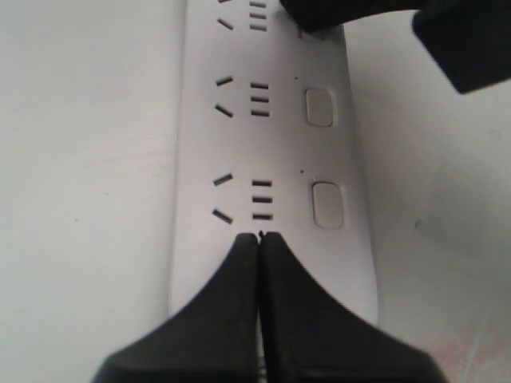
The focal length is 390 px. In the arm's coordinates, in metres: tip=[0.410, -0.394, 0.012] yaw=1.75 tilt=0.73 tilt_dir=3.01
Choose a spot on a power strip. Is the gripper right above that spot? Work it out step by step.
Power strip: at (268, 161)
Spot straight below the gripper: (235, 284)
Gap right in the picture ≈ 0.007 m
Gap up in the picture ≈ 0.043 m
Picture right, in the arm's axes = (cos(yaw), sin(yaw)) = (cos(1.75), sin(1.75)) = (-0.178, 0.984)
Picture up, in the arm's axes = (-sin(yaw), cos(yaw)) = (-0.984, -0.178)
Move = gap right × picture right + gap up × picture up = 0.007 × (-0.178, 0.984) + 0.043 × (-0.984, -0.178) = (-0.044, -0.001) m
Goal = tip + move = (0.410, -0.394) + (-0.044, -0.001) = (0.366, -0.395) m
Distance to move = √((-0.044)² + (-0.001)²) = 0.044 m
Lined up (within 0.02 m)? 0.044 ≥ 0.02, so no
